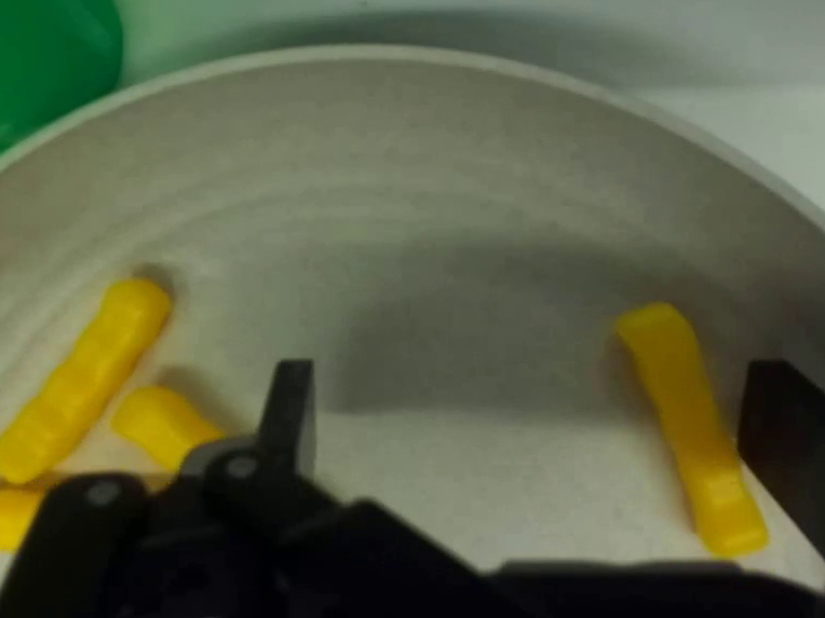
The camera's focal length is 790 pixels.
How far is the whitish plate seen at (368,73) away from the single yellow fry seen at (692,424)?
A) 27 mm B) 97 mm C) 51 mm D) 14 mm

B

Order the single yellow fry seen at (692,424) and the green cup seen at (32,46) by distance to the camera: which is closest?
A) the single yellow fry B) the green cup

B

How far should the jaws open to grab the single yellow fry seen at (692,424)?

12 mm

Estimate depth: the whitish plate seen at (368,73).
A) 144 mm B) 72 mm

A

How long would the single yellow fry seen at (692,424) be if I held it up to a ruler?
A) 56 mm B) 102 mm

A

